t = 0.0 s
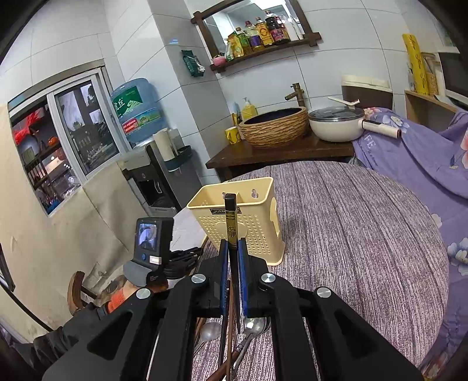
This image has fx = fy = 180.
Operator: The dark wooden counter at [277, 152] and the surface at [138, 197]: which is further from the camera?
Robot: the surface at [138, 197]
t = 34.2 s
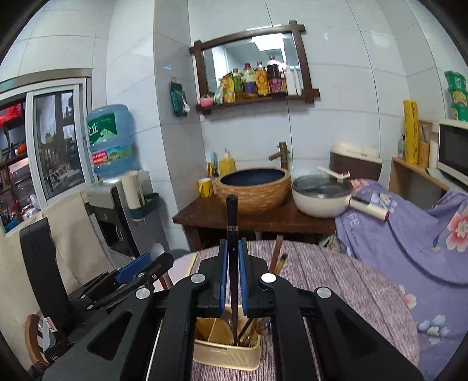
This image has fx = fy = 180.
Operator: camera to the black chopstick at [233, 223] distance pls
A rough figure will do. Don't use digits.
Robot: eleven centimetres
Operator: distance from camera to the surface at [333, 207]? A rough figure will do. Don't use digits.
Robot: sixty-three centimetres
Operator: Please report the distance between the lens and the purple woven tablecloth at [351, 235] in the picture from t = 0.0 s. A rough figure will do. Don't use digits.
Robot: thirty centimetres
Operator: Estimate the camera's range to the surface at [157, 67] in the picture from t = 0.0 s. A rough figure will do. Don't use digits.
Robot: eighty-one centimetres
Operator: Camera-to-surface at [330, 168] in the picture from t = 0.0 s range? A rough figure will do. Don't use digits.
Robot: fifty-four centimetres
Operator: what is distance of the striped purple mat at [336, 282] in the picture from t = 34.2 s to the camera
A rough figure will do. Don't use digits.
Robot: thirty-eight centimetres
